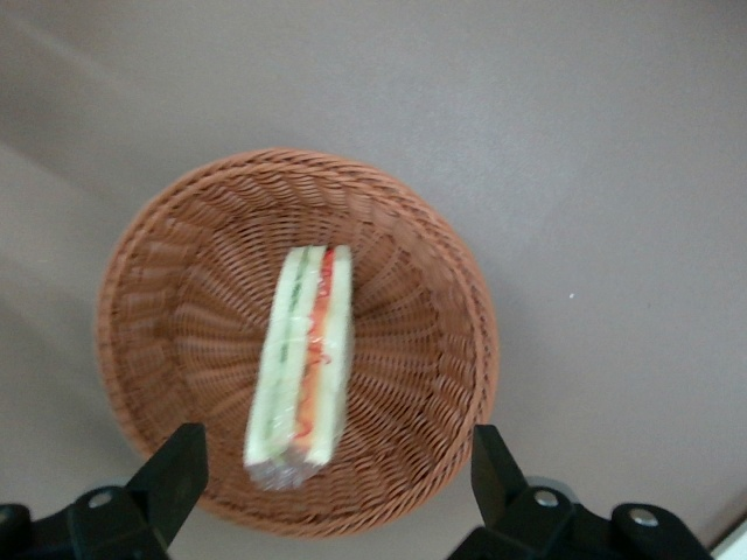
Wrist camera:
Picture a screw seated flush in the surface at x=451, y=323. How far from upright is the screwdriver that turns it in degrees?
About 62 degrees
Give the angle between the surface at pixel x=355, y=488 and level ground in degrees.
About 55 degrees
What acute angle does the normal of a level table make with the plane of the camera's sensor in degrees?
About 78 degrees
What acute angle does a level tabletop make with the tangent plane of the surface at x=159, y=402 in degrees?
About 58 degrees
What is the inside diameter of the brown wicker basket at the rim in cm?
About 27.0 centimeters
